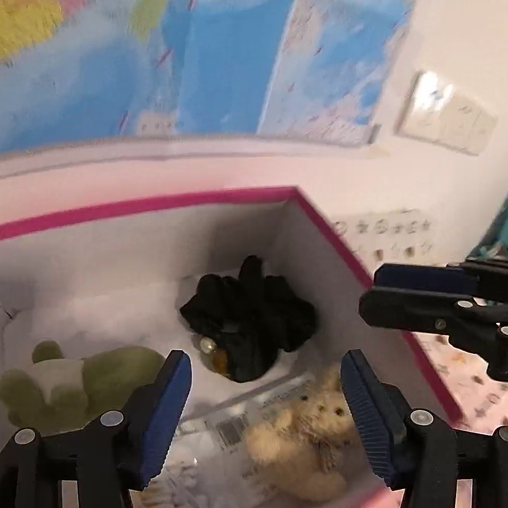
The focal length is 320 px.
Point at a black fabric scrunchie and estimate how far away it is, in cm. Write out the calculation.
Position in the image: (250, 320)
Edges: (215, 274), (278, 357)
Span in pixels = sqrt((278 - 215)^2 + (357 - 274)^2) = 104 px
Actual span ≈ 8.9 cm
Distance from the camera = focal length * actual span / span in pixels = 320 * 8.9 / 104 = 27.4 cm
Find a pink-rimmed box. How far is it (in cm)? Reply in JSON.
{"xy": [121, 214], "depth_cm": 21.9}
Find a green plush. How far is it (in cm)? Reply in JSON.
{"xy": [70, 384], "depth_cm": 15.8}
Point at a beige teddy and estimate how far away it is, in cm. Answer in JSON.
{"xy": [311, 438], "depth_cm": 19.4}
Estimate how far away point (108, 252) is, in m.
0.24
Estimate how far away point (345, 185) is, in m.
0.36
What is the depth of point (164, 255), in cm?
27.1
